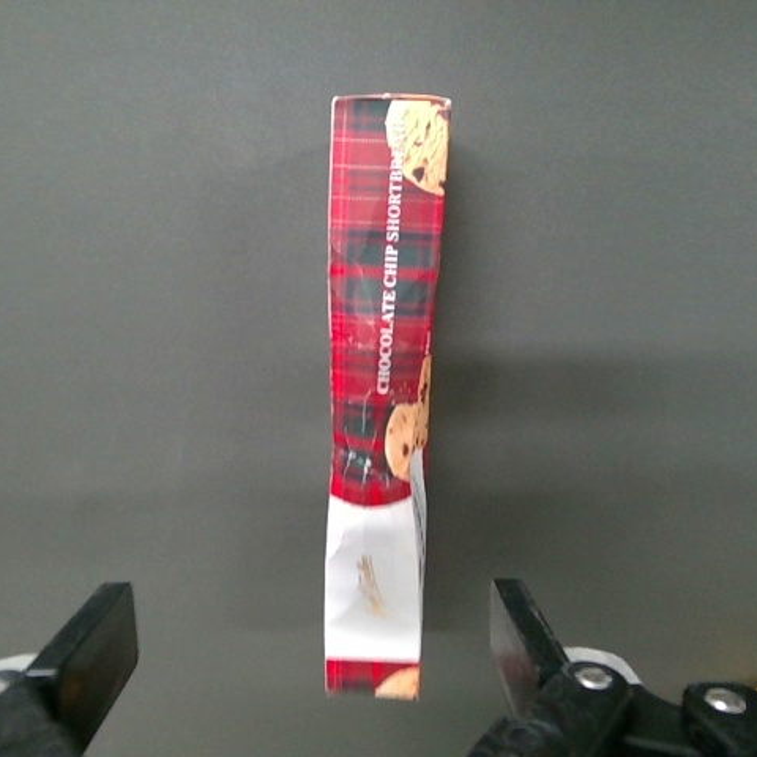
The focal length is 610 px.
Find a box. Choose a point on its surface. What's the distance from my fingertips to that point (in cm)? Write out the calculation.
Where the fingertips would meet: at (307, 582), depth ≈ 16.3 cm
Box: at (385, 316), depth ≈ 21.6 cm
Forward = object depth − fingertip depth = 21.6 − 16.3 = 5.3 cm
Right of the fingertips ≈ 2.4 cm
Down from the fingertips ≈ -7.7 cm
Distance = √(forward² + right² + down²) = √(5.3² + 2.4² + (-7.7)²) = 9.7 cm
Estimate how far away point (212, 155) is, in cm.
29.1
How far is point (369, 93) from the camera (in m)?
0.281
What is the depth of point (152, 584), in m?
0.341
